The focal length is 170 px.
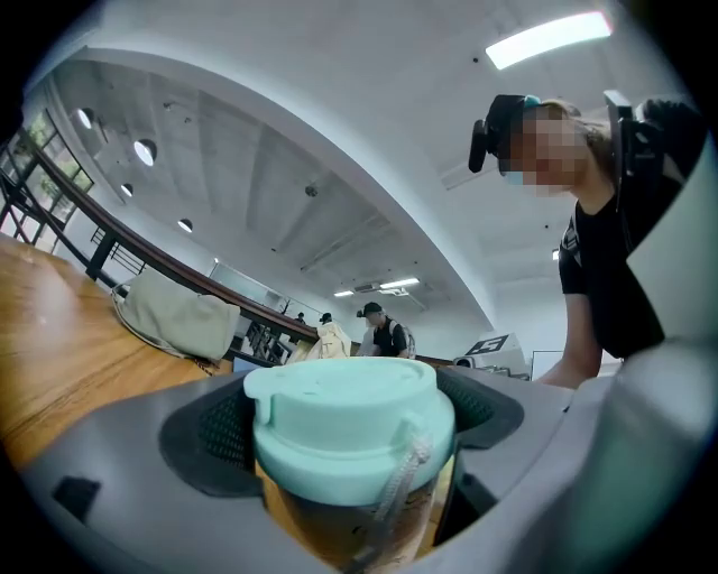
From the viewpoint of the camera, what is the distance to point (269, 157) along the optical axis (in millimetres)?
2537

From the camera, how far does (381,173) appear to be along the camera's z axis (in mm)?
1248

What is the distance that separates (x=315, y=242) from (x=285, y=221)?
0.987 metres

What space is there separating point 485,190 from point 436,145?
0.915 metres

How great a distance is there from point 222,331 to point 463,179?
2841mm

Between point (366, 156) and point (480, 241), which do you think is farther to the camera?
point (480, 241)

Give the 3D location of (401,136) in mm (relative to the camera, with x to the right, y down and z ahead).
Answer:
(555, -1829, 1615)

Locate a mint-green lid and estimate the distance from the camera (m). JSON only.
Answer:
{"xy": [350, 432], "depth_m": 0.050}

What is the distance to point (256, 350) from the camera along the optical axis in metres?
2.862

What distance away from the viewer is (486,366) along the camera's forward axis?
6.30 inches

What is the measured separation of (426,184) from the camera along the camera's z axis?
1.739 metres

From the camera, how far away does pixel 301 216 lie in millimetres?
3796

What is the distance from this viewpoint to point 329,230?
3947 mm

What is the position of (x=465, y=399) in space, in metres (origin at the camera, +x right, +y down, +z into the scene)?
(0.050, 0.051, 0.061)

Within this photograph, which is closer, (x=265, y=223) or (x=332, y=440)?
(x=332, y=440)

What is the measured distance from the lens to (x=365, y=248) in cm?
398.2

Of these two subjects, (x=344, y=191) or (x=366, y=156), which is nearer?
(x=366, y=156)

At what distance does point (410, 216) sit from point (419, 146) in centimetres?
139.8
